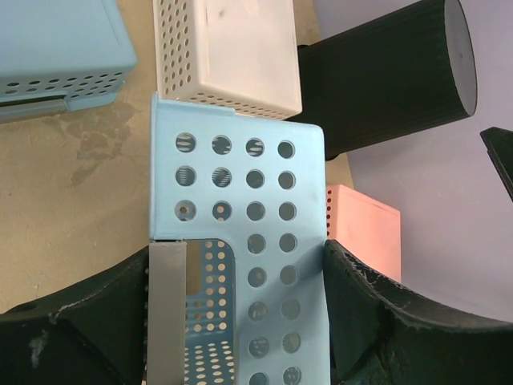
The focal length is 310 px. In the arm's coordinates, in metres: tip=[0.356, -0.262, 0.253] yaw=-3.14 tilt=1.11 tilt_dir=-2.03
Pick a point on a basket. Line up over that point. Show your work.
Basket: at (227, 52)
Spot straight below the gripper: (243, 247)
Gap right in the picture ≈ 0.107 m (measured parallel to the ground, though from here the point appears left of the landing spot)
Gap up in the picture ≈ 0.210 m
Picture right, in the arm's axes = (cos(yaw), sin(yaw)) = (cos(-3.14), sin(-3.14)) = (-1.000, -0.002)
Picture up, in the arm's axes = (-sin(yaw), cos(yaw)) = (0.002, -1.000)
Move = gap right × picture right + gap up × picture up = 0.107 × (-1.000, -0.002) + 0.210 × (0.002, -1.000) = (-0.107, -0.210) m
Target = tip + move = (0.356, -0.262) + (-0.107, -0.210) = (0.249, -0.472) m
Distance to move = √((-0.107)² + (-0.210)²) = 0.236 m
Already lined up (within 0.02 m)? 0.236 ≥ 0.02, so no
